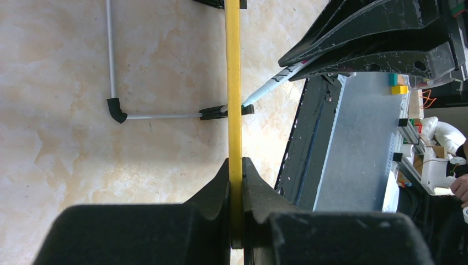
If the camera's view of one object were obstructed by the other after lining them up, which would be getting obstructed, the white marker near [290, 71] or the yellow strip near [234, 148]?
the white marker
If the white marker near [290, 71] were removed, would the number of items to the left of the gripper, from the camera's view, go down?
no
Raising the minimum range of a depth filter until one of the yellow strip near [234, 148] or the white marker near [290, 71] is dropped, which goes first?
the yellow strip
